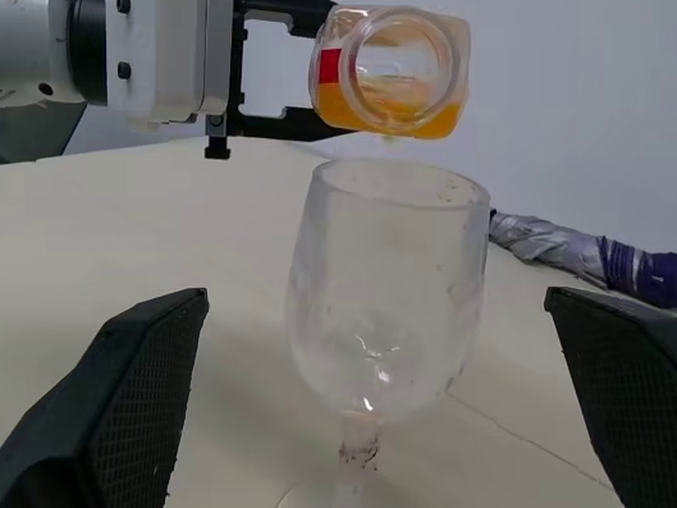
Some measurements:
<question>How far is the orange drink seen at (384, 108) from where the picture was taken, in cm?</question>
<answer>around 18 cm</answer>
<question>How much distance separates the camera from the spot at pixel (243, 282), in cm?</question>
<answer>around 45 cm</answer>
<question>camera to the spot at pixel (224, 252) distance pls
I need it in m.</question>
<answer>around 0.49 m</answer>
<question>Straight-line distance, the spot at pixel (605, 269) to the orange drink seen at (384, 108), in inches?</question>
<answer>around 17 in</answer>
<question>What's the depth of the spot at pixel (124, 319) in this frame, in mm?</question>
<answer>around 77 mm</answer>
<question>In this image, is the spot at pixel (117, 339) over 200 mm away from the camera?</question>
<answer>no</answer>
